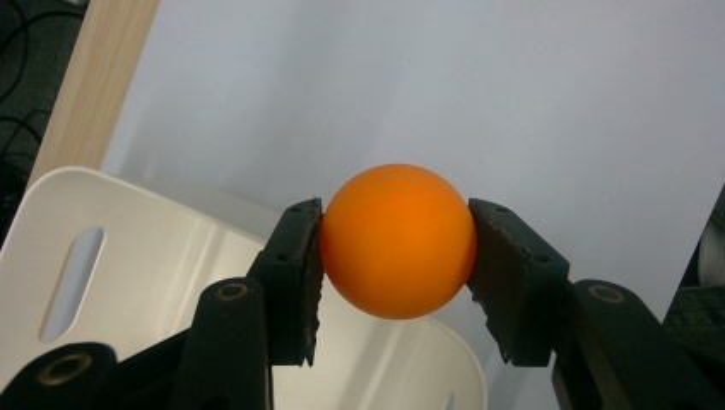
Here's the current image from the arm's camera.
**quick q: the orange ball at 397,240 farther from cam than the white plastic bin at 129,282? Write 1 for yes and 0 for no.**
0

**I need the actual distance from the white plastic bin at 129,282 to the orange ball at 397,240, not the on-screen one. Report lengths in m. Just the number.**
0.299

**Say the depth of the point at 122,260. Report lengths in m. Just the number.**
0.280

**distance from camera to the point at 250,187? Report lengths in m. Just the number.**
0.346

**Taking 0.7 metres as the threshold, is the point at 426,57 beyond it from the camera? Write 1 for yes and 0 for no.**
0

